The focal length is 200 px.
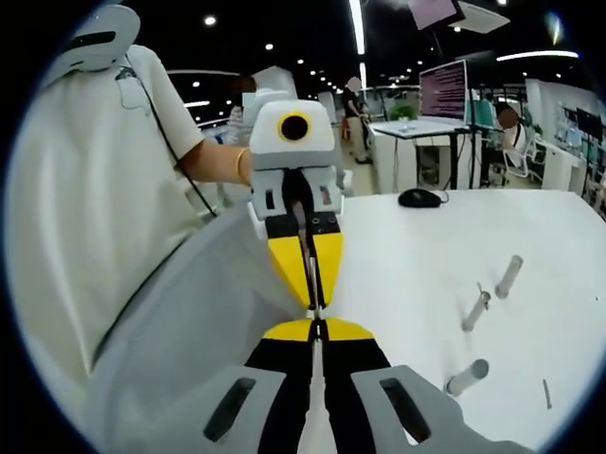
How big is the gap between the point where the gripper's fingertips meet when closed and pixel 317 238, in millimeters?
57

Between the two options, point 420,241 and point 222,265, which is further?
point 420,241

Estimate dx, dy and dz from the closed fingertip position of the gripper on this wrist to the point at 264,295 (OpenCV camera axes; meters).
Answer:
(-0.070, 0.027, 0.136)

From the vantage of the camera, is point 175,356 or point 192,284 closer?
point 175,356

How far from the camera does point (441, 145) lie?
1.52 metres

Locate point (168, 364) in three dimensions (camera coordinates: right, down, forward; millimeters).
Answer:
(-148, 137, 130)

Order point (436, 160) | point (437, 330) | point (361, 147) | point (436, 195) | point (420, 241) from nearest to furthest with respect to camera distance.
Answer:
point (437, 330) → point (420, 241) → point (436, 195) → point (436, 160) → point (361, 147)

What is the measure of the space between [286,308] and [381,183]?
6.806 ft

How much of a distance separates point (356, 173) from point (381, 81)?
3181mm

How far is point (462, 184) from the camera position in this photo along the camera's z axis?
5.272 feet

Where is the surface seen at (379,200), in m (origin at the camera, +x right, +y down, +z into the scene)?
(0.177, -0.083, 0.511)

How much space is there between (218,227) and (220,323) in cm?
12.0

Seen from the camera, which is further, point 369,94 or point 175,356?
point 369,94

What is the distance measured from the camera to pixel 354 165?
11.735ft

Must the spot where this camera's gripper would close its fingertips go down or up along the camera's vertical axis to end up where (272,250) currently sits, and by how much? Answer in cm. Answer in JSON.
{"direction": "up", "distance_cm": 5.0}

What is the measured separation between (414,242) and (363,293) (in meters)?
0.15

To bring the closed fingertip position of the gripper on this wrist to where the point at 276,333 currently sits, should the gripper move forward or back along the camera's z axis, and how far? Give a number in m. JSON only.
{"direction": "back", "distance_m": 0.038}

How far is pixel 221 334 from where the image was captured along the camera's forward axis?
0.639 feet

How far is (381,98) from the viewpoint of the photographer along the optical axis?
4089 millimetres

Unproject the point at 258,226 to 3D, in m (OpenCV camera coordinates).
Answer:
(-0.040, -0.003, 0.142)

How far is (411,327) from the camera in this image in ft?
0.67

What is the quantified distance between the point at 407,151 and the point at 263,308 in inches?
76.07

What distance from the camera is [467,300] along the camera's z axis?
0.20m

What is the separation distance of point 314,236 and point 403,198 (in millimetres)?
392

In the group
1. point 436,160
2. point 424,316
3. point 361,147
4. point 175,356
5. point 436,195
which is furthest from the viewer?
point 361,147

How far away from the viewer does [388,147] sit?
177.0cm

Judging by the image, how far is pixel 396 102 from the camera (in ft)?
12.90
